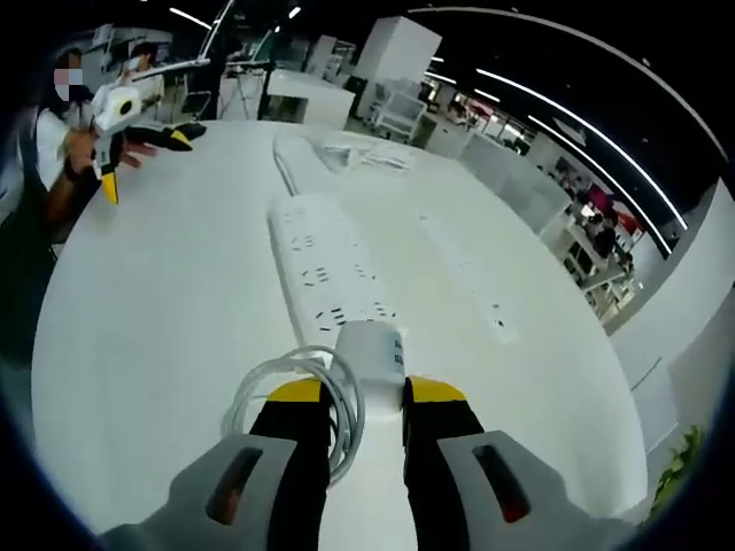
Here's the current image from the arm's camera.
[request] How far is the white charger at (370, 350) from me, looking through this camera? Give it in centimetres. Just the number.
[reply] 11.7
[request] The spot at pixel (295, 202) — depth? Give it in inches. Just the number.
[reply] 11.0
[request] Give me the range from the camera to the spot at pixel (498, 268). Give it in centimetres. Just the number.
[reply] 41.5
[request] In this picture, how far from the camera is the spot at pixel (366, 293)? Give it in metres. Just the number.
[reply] 0.220
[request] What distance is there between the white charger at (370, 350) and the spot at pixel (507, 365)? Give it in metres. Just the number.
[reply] 0.237
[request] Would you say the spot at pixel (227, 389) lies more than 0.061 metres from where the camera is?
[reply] Yes.
